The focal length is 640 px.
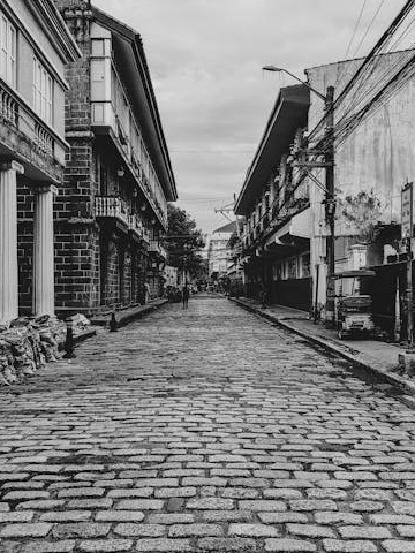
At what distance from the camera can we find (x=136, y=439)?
574cm

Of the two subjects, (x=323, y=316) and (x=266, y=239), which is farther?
(x=266, y=239)

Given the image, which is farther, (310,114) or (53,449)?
(310,114)

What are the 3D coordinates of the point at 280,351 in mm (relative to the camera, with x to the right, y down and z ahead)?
(1546, 1589, 13451)

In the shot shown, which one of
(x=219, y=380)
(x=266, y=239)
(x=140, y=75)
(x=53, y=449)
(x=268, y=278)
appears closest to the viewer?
(x=53, y=449)

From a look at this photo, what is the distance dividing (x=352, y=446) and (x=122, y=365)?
6228mm

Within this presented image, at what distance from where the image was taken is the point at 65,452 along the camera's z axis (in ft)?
17.5

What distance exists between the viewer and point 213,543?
11.2ft

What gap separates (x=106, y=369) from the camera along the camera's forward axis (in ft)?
35.2

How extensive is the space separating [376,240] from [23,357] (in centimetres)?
1598

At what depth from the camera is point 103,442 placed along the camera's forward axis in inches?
222

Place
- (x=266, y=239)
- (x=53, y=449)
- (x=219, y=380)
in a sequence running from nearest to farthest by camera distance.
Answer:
1. (x=53, y=449)
2. (x=219, y=380)
3. (x=266, y=239)

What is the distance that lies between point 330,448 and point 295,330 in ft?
43.2

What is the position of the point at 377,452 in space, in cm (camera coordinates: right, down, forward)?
(142, 146, 534)

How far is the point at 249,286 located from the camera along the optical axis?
58.3m

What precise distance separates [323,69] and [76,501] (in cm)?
2153

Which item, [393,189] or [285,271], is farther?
[285,271]

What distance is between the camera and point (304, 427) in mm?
6216

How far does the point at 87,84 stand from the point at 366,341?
13338 mm

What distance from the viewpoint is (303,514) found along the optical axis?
12.7 ft

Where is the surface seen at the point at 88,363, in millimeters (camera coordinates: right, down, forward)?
(-2155, 1570, 11596)

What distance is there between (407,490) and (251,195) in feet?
145

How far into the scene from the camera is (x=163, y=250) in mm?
52086
